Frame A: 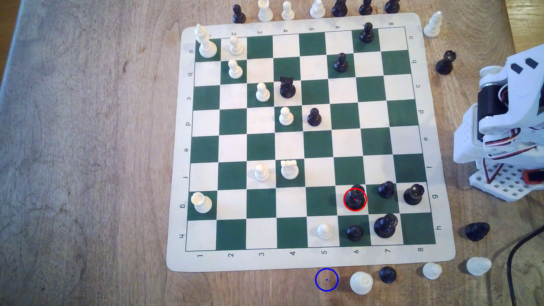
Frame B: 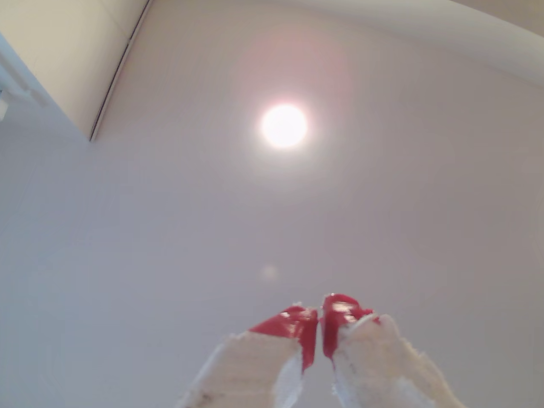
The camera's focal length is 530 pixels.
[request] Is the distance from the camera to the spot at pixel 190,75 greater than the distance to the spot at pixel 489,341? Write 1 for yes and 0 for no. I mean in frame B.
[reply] 1
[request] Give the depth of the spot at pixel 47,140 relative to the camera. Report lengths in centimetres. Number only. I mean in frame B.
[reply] 107.1
